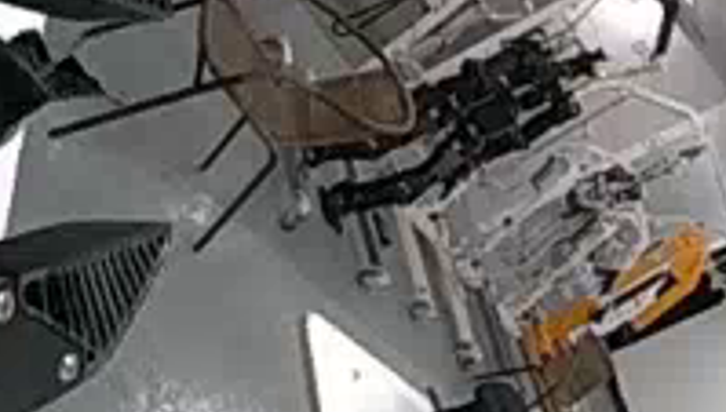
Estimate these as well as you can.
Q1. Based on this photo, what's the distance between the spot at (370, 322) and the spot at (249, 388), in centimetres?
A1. 112

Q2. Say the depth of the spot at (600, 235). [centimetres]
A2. 495

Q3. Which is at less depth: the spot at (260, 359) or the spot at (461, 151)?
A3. spot at (260, 359)

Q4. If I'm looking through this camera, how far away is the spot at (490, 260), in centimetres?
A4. 545

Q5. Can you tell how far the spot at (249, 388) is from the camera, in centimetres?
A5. 241

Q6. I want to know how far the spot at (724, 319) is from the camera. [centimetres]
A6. 822

